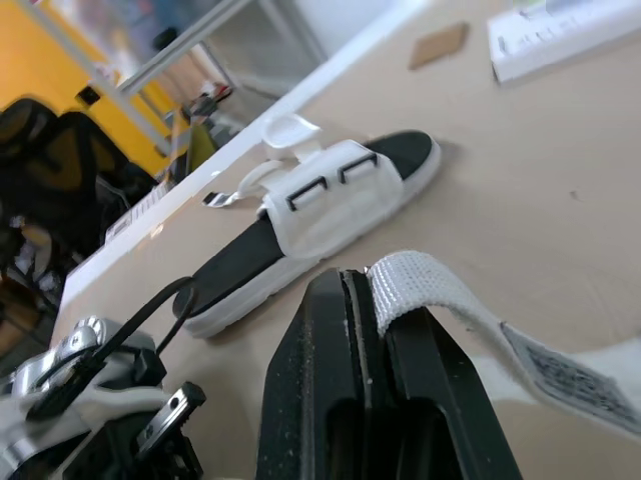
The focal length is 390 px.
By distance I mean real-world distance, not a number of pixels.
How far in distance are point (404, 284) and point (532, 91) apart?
27.7 centimetres

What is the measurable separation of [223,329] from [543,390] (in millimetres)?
251

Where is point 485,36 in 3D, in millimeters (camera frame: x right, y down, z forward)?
(164, -207, 392)

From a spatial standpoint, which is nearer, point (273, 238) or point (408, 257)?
point (408, 257)

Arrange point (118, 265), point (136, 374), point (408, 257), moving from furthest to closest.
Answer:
point (118, 265)
point (136, 374)
point (408, 257)

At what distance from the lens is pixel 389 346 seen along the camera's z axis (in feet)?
0.21

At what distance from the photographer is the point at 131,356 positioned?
0.24 meters

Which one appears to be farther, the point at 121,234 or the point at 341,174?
the point at 121,234

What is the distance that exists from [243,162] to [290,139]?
0.22 metres

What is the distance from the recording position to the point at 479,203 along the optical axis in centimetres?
23.4

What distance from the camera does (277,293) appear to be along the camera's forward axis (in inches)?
11.45

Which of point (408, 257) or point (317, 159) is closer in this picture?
point (408, 257)

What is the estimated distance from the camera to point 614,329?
150mm

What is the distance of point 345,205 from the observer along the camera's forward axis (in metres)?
0.26

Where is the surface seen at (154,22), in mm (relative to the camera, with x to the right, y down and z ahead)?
(-447, -590, 1050)

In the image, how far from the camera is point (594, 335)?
0.498ft

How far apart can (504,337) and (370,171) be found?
0.619 ft

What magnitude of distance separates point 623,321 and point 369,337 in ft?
0.45

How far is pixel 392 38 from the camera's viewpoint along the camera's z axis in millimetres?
550

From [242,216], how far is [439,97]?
8.59 inches

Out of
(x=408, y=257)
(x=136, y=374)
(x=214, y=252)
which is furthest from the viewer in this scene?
(x=214, y=252)

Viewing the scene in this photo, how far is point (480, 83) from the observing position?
0.33m

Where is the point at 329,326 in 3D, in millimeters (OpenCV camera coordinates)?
(1, 14, 65)
